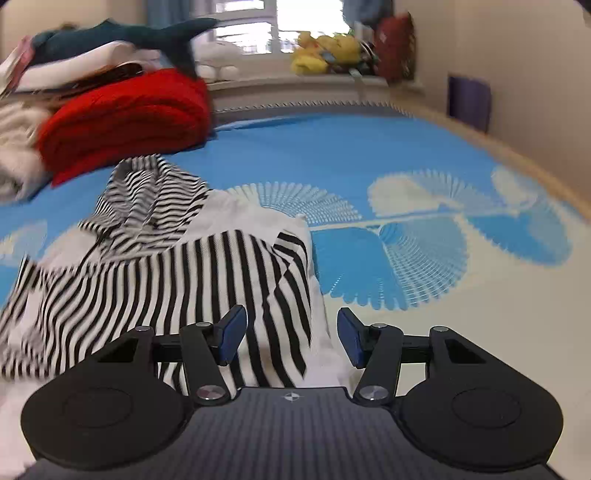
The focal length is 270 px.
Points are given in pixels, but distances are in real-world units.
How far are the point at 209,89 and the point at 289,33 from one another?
1195mm

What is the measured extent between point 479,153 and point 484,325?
65.3 cm

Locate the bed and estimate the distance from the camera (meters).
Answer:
[369,155], 0.620 meters

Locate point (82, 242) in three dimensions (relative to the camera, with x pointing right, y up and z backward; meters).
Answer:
(-0.375, 0.013, -0.387)

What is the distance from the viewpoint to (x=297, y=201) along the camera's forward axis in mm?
458

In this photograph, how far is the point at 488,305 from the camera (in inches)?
10.11

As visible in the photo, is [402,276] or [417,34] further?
[417,34]

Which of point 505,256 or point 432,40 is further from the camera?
point 432,40

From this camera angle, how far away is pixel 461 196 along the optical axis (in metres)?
0.45

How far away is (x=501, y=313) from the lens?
24.5cm

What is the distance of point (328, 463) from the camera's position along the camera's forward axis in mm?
37

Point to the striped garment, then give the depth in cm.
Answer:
[177,266], 32.6 cm

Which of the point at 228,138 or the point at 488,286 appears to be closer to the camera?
the point at 488,286

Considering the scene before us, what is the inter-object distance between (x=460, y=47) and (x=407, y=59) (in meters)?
0.31

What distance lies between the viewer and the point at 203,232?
0.38 m

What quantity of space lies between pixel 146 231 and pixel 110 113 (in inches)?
20.11

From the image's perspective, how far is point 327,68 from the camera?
1187 millimetres

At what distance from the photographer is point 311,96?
3.853ft

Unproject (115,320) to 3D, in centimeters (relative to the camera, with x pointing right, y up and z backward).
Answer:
(-20.4, -8.1, -26.2)
